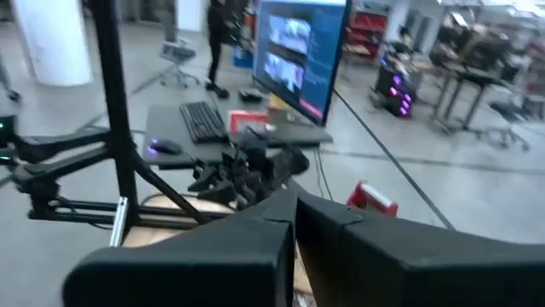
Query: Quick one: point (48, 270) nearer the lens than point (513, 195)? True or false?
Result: true
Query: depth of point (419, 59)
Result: ~4.94 m
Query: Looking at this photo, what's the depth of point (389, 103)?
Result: ~5.14 m
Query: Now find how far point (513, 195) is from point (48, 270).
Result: ~4.47 m
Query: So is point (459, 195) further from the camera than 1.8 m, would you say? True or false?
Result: true
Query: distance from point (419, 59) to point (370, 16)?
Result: ~1.26 m
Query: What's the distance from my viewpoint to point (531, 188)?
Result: ~3.47 m
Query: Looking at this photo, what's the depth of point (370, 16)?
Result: ~5.31 m
